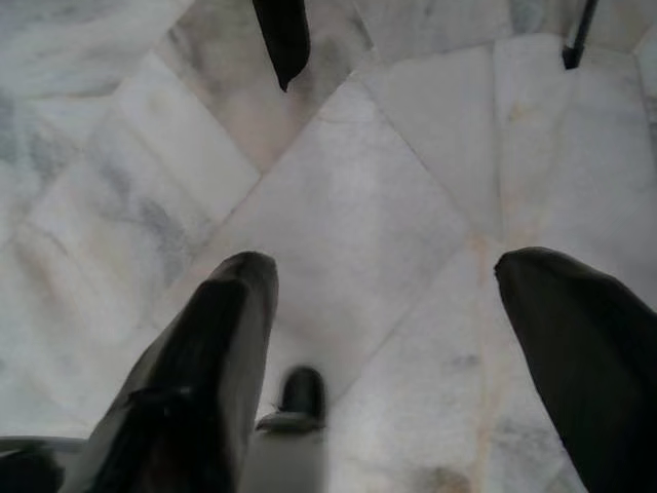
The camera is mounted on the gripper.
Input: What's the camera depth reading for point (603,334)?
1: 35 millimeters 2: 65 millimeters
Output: 2
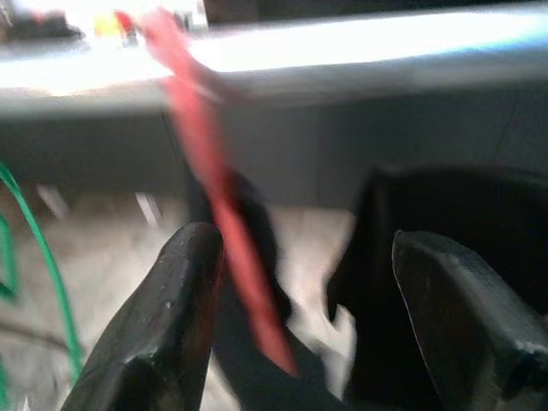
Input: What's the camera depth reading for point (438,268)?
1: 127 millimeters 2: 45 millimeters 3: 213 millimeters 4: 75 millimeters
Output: 4
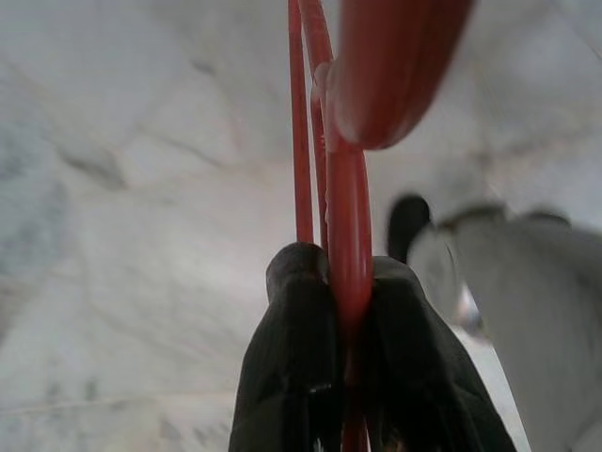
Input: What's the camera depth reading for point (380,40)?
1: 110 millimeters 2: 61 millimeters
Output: 2
